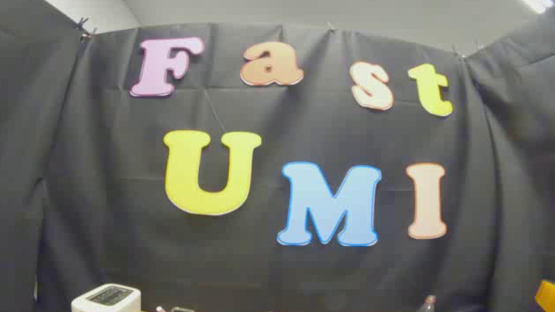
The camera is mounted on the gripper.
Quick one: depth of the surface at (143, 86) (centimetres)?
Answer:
102.8 cm.
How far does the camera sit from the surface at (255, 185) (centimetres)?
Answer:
That's 96.2 cm.
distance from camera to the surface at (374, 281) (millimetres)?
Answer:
Somewhere near 908 mm.
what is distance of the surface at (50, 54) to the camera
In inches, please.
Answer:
Close to 33.9 in.
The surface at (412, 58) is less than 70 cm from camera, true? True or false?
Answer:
False.
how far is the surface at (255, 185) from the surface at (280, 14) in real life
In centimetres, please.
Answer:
~220.8 cm
